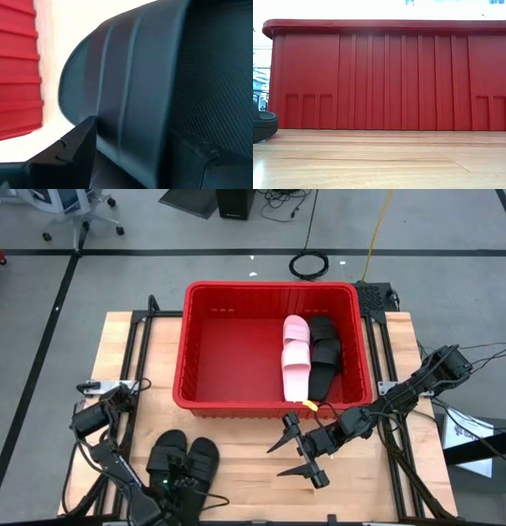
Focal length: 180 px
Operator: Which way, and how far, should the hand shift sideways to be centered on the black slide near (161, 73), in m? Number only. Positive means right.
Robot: 0.015
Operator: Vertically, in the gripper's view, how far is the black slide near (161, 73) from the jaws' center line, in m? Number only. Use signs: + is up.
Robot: 0.035
